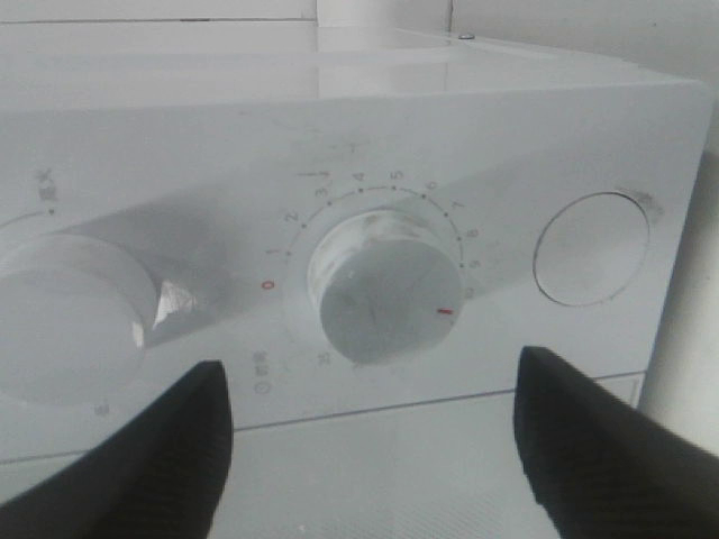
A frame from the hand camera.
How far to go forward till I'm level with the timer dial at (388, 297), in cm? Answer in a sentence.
Projected onto the approach axis, the distance from the fingertips to the timer dial at (388, 297) comes to 2cm.
